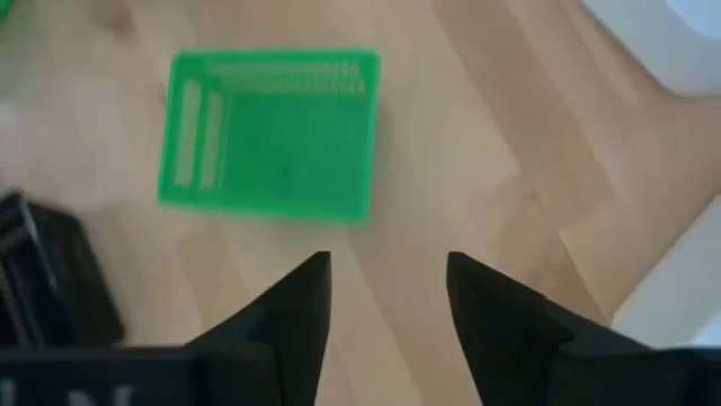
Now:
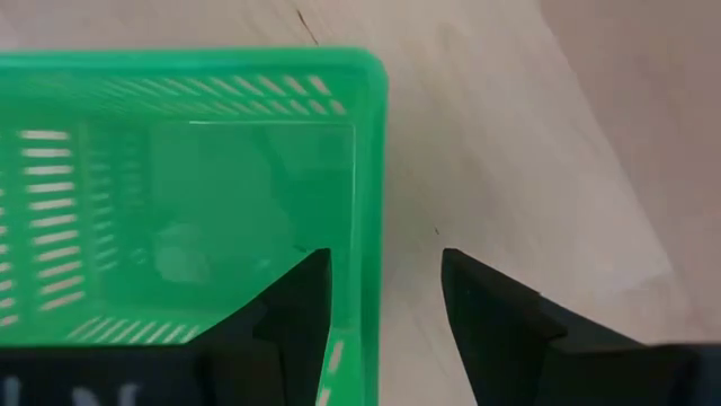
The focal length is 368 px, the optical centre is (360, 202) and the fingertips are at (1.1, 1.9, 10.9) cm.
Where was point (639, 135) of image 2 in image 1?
[501, 104]
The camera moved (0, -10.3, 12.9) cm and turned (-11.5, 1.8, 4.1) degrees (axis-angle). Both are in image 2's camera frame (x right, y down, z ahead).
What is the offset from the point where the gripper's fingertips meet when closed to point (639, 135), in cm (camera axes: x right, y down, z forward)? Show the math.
In image 1: (501, 104)
Lens distortion: small
With the camera's turn undone = (501, 104) rotated by (11.5, -1.8, -4.1) degrees = (488, 10)
Shift in x = 488 − 639 = -151 px
Pixels from centre = 488 − 360 = 128 px
Depth = (focal length × move right − pixels from centre × move ahead) ÷ shift = (368 × 0 − 128 × 12.9) ÷ (-151) = (0 − 1651.2) ÷ (-151) = -1651.2 ÷ (-151) = 10.9 cm
Right of the camera = (x − centre x) × depth ÷ focal length = (639 − 360) × 10.9 ÷ 368 = 8.3 cm
Down from the camera = (y − centre y) × depth ÷ focal length = (135 − 202) × 10.9 ÷ 368 = -2.0 cm
From the fingertips = (right, down, depth) − fingertips = (8.3, -2.0, 10.9) − (1.1, 1.9, 10.9) = (7.2, -3.9, 0.0) cm
Would closing now pinch that exact spot? no
